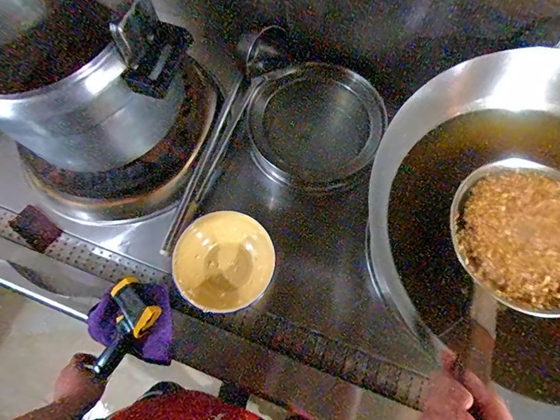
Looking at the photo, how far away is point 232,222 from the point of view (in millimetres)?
728

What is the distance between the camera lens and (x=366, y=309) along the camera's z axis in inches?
27.15

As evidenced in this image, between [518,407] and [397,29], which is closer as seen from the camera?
[518,407]

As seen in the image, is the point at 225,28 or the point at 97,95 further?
the point at 225,28

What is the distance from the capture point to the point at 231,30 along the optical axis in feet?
2.34

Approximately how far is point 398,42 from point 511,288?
582 millimetres

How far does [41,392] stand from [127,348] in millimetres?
244

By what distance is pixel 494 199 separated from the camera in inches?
22.88

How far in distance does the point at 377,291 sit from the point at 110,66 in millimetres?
590

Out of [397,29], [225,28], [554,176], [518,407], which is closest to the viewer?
[518,407]

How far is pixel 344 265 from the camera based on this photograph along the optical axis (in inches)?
27.93

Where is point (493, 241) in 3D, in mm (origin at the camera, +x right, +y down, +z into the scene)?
(336, 49, 560)

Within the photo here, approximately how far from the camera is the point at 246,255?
71.7 cm

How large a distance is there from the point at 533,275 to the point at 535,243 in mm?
52

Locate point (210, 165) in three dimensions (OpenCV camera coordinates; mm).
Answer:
(-148, -96, 760)

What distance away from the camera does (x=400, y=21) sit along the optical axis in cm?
79.0

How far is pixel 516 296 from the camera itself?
1.722ft

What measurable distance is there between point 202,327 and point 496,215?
535 millimetres

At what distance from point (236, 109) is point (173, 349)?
0.51 meters

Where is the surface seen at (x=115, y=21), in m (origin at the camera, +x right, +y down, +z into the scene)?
(-0.219, -0.251, 0.476)

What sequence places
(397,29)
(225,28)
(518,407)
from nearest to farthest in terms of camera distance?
(518,407) < (225,28) < (397,29)

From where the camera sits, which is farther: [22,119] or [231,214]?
[231,214]

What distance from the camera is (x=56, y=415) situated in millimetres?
559
